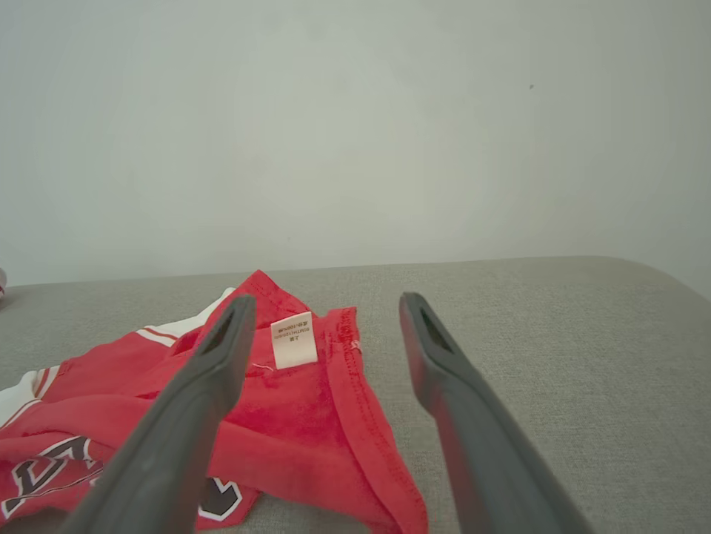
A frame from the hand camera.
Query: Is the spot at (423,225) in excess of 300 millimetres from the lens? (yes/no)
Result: yes
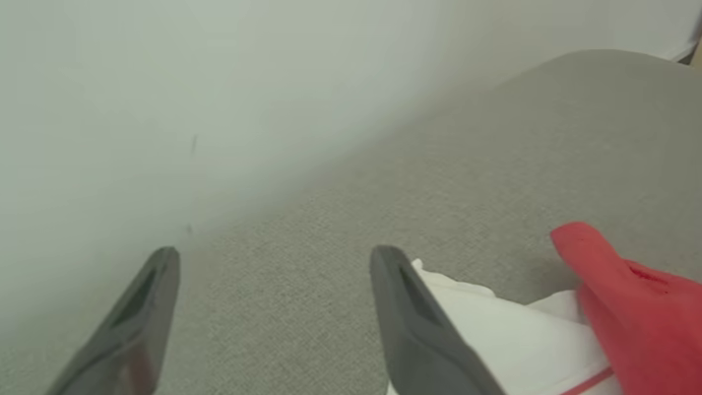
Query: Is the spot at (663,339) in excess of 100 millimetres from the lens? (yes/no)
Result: yes
